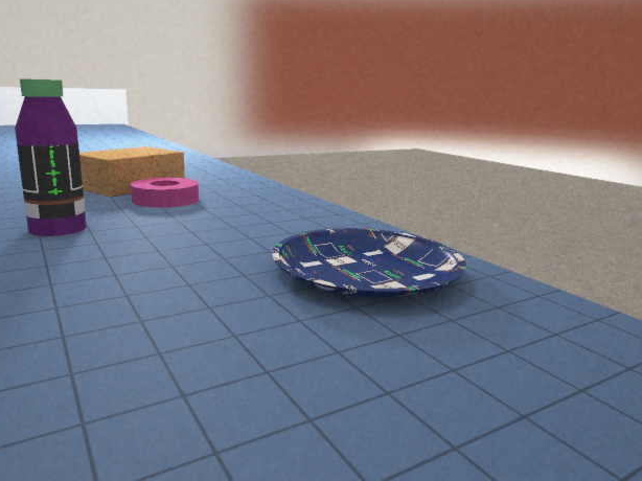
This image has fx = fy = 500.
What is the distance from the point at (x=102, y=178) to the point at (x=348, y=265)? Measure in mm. 336 mm
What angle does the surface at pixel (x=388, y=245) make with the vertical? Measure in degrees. 62 deg
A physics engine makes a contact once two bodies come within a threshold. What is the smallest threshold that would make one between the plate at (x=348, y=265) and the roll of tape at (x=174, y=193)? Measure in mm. 186 mm
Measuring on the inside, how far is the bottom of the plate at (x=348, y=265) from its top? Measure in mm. 11 mm
